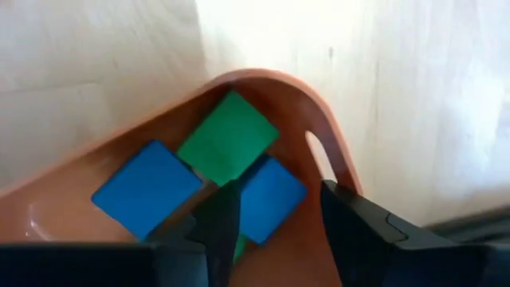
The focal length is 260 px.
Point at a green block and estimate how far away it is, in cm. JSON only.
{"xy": [234, 135], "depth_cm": 11.5}
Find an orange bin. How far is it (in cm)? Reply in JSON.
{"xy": [50, 212], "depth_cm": 12.5}
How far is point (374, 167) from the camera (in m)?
0.162
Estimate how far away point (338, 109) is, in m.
0.146
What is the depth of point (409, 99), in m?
0.153
